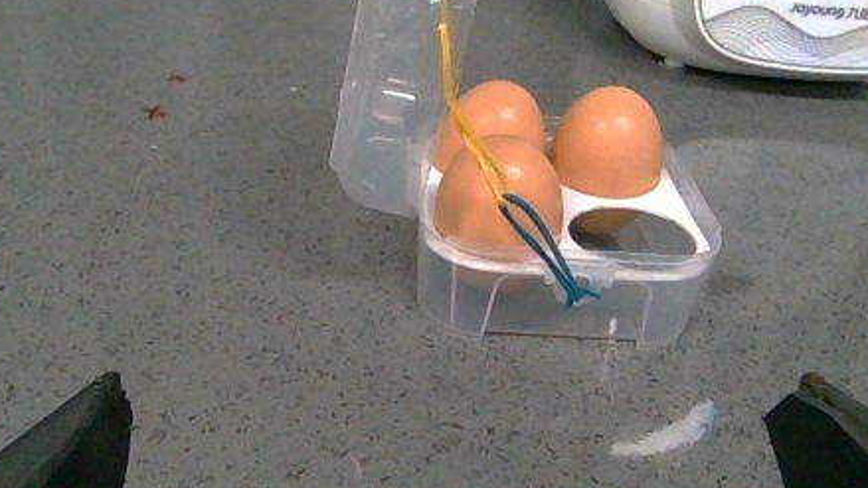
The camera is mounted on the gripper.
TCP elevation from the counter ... 96 millimetres.
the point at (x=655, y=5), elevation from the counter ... 43 millimetres.
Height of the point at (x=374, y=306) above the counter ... 0 millimetres.
